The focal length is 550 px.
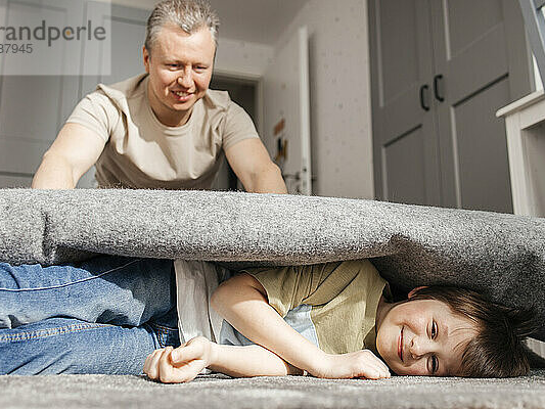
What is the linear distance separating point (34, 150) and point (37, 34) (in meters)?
0.66

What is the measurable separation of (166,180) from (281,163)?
80.0 inches

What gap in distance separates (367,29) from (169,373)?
2699 mm

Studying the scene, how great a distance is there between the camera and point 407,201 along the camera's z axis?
2.52 m

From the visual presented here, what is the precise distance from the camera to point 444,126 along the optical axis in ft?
7.39

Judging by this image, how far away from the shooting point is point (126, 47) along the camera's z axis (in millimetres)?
3177

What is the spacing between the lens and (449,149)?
221 cm

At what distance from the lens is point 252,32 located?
3.92 metres

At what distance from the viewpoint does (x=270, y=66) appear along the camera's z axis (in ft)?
12.3

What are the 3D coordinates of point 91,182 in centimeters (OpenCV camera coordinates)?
(-91, -11, 276)

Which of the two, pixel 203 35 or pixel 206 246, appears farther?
pixel 203 35

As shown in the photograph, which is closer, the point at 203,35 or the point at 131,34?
the point at 203,35

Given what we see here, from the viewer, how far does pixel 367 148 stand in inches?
116

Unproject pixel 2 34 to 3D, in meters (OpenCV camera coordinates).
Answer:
(-1.46, -0.92, 2.97)

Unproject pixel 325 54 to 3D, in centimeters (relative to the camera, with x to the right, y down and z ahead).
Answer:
(33, -93, 345)

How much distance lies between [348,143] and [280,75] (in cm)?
75

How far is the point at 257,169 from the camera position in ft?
4.79

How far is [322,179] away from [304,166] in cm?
31

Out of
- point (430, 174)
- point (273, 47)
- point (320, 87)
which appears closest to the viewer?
point (430, 174)

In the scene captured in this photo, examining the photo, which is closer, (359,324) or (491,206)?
(359,324)

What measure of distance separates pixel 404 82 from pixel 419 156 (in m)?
0.40

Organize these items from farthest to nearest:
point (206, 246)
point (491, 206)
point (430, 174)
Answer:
point (430, 174)
point (491, 206)
point (206, 246)

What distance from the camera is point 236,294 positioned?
2.73 ft
